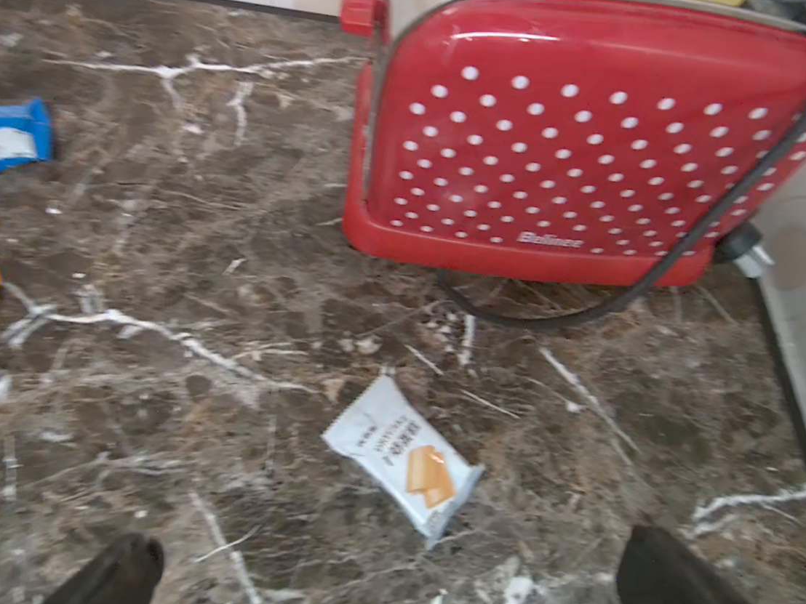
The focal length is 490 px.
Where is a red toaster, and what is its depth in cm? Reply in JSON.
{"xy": [580, 126], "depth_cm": 24.7}
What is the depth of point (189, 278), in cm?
33.9
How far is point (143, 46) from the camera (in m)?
0.436
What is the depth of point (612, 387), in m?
0.340
